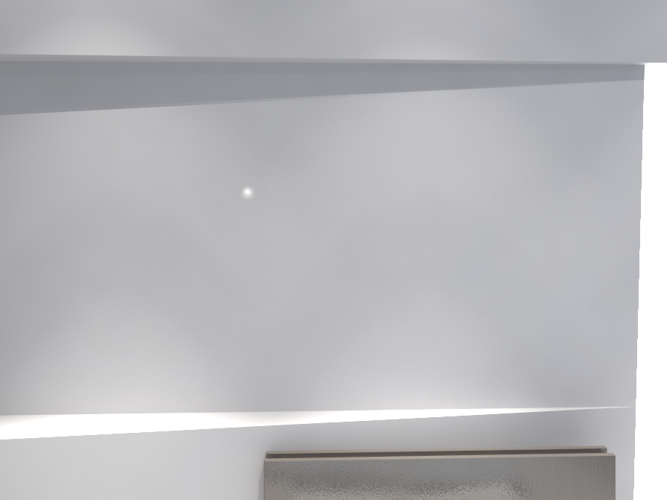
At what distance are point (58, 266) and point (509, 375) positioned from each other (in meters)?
1.47

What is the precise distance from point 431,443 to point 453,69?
117 cm

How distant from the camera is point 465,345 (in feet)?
6.95

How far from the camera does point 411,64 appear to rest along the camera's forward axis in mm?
2060

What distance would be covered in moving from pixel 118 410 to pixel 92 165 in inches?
30.5

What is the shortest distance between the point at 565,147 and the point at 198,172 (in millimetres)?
1160

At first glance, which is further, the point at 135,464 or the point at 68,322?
the point at 68,322

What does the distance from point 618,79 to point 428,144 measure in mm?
637

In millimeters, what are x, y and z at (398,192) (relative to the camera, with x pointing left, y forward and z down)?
(-204, 2086, -180)

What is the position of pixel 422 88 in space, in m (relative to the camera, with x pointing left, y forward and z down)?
(-0.28, 2.07, -0.51)

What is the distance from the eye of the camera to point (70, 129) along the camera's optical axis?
207cm

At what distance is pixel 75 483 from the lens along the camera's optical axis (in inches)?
76.0

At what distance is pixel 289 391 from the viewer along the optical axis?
2.12 metres

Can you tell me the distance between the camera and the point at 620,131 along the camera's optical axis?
6.82ft

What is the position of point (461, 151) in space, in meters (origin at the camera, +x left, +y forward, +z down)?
(-0.40, 2.08, -0.31)

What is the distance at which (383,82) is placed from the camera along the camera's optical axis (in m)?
2.06

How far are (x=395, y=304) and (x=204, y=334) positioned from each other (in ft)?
2.01

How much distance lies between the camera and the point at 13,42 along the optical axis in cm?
196

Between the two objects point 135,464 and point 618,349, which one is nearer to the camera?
point 135,464

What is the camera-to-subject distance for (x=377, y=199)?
209 cm
